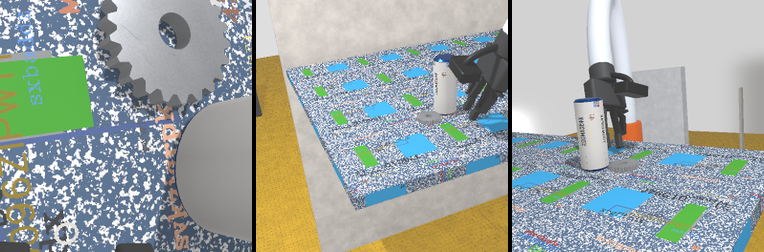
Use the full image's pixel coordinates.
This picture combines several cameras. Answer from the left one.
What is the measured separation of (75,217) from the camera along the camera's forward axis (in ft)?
0.43

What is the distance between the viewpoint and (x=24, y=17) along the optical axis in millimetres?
127

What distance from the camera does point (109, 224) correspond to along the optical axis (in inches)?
5.33

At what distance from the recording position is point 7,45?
12.4 centimetres

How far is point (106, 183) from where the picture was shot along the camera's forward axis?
0.446 feet

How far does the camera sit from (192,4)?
0.15m

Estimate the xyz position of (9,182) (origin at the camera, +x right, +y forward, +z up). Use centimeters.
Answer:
(-3.8, 12.1, -1.8)

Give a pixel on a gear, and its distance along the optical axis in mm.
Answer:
(146, 45), 136 mm

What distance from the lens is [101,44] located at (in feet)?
0.45

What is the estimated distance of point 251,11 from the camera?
0.578ft

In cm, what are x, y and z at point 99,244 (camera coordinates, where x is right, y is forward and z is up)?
(-0.9, 13.3, -4.2)
